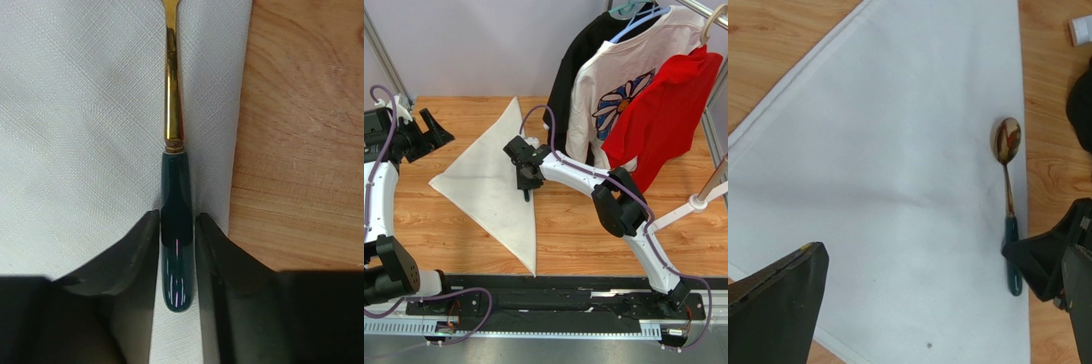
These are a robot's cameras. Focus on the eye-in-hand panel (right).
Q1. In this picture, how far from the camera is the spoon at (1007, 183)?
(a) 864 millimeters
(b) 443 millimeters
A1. (b)

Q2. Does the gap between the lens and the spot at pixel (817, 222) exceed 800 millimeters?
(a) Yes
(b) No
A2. (b)

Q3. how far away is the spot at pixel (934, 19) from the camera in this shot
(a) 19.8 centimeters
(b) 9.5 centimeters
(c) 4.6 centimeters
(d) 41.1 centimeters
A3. (d)

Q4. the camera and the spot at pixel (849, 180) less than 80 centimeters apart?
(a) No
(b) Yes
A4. (b)

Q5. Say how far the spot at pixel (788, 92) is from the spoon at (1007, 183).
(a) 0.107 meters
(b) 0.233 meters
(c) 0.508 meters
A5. (b)

